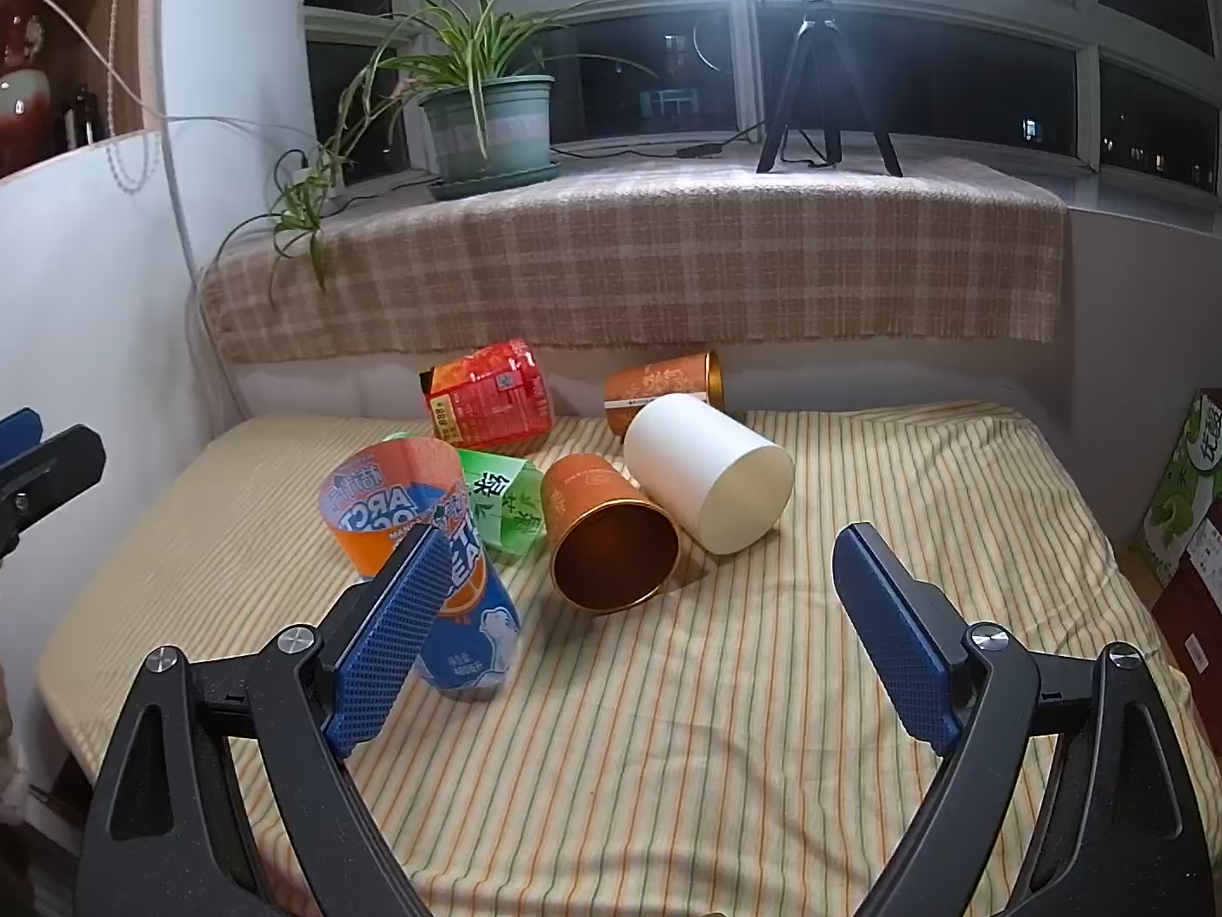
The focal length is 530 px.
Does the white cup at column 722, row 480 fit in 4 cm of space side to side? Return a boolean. False
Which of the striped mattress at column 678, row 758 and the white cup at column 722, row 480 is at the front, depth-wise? The striped mattress.
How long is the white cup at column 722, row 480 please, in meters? 0.110 m.
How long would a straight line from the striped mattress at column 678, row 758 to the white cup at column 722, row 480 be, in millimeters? 144 mm.
